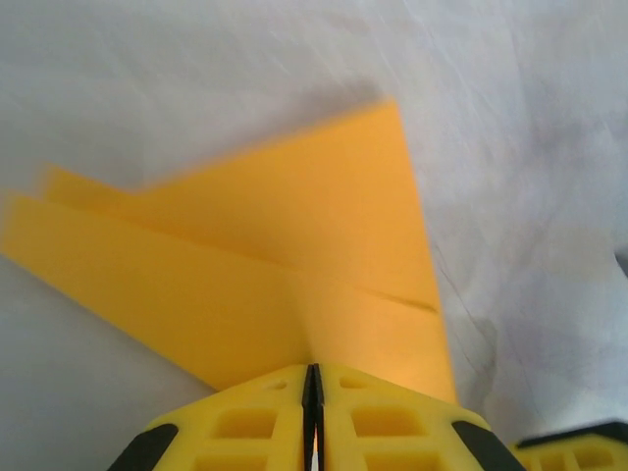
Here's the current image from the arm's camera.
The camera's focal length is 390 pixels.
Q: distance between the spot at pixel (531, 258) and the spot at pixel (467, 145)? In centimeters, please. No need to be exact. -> 6 cm
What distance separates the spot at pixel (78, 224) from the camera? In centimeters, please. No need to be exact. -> 6 cm
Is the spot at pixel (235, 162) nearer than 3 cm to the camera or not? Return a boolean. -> false
